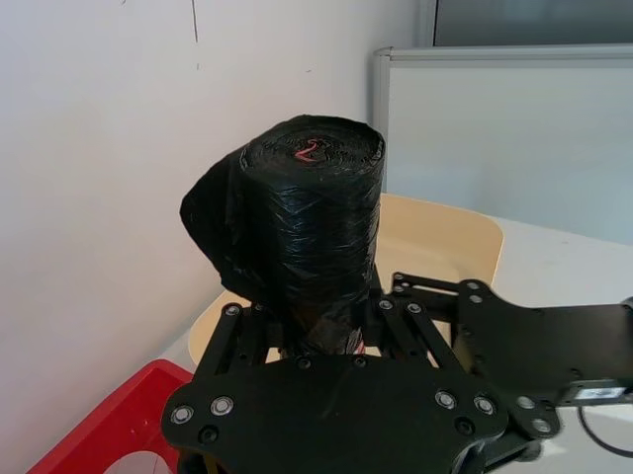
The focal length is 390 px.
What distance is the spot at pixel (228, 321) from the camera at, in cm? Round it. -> Estimated at 14cm.
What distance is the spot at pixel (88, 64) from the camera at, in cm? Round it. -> Estimated at 32cm.
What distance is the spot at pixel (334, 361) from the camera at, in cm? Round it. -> Estimated at 11cm.
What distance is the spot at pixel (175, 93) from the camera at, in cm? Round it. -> Estimated at 40cm.
